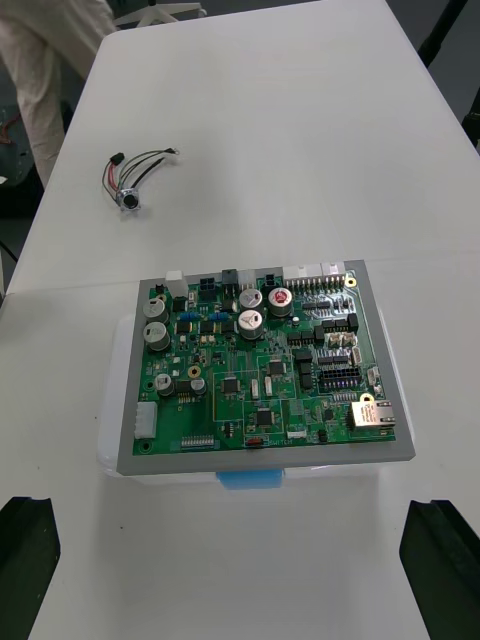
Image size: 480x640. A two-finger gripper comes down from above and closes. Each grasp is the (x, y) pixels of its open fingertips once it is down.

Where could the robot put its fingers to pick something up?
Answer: [[106, 209], [151, 195]]

